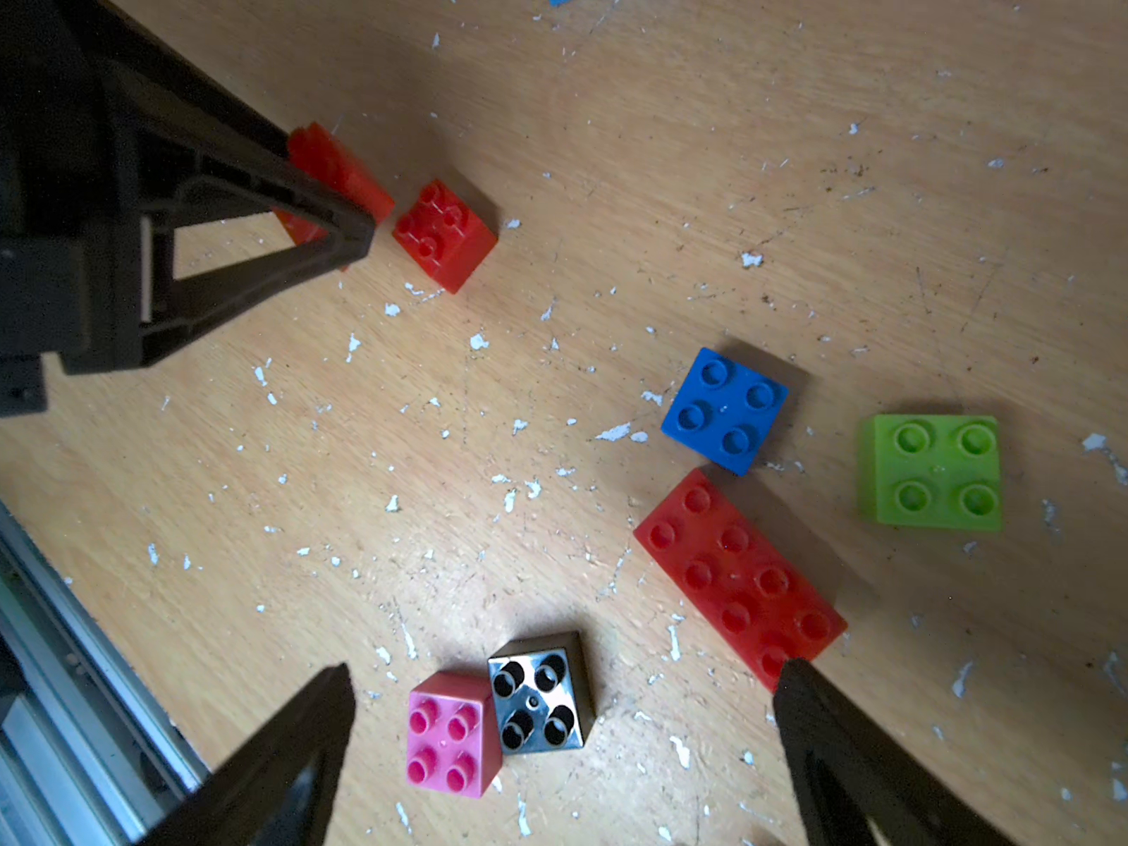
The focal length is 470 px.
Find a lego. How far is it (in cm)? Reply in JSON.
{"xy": [743, 586], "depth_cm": 15.3}
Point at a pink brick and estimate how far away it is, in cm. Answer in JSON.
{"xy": [452, 712], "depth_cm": 17.6}
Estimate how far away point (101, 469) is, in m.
0.275
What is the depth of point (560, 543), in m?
0.192
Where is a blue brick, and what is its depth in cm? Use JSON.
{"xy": [729, 400], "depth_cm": 16.0}
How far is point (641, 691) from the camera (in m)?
0.177
